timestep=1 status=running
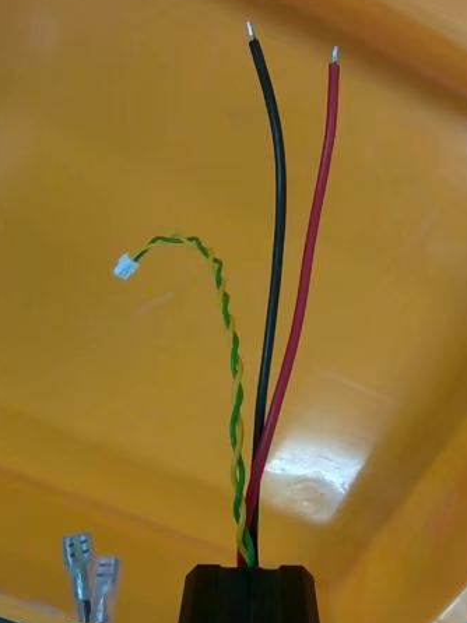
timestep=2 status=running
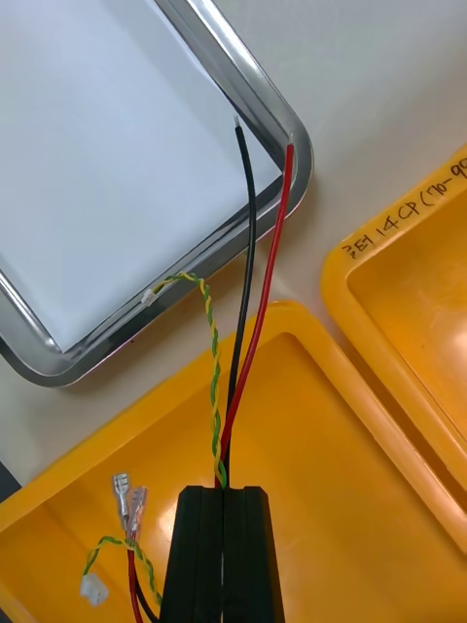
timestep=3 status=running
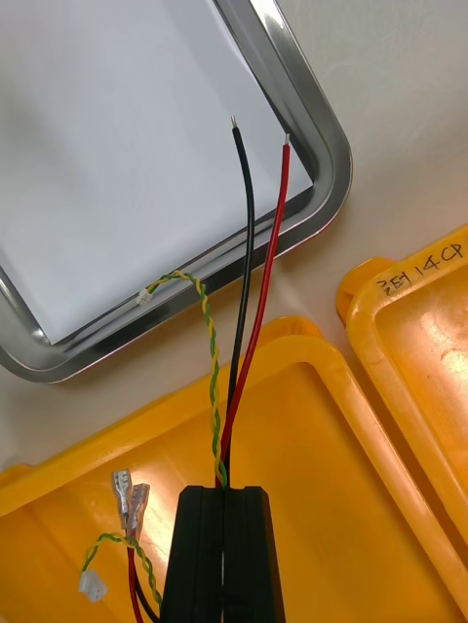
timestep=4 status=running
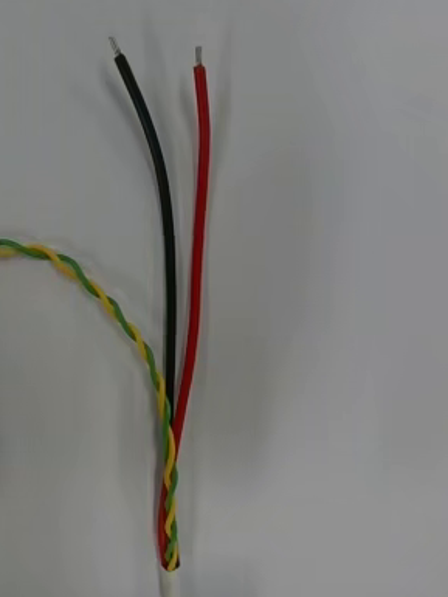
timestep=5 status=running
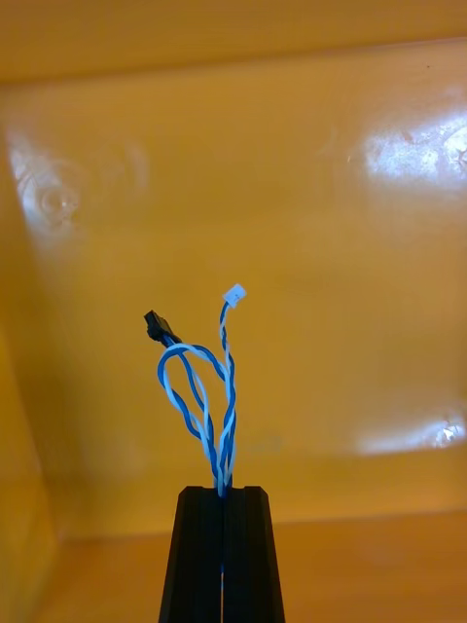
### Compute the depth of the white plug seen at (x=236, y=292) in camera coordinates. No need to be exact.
about 21 cm

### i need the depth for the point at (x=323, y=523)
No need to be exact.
about 25 cm

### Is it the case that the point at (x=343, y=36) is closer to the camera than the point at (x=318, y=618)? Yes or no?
yes

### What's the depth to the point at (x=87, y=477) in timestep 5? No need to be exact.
about 24 cm

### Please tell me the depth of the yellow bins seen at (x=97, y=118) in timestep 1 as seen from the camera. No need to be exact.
about 22 cm

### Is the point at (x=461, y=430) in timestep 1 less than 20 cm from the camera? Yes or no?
no

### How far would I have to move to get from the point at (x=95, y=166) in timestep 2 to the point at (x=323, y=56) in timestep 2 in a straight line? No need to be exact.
about 17 cm

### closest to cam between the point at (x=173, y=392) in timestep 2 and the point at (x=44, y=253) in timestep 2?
the point at (x=173, y=392) in timestep 2

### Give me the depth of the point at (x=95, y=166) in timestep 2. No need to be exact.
about 27 cm

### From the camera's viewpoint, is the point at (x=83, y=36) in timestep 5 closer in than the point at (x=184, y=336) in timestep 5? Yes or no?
yes

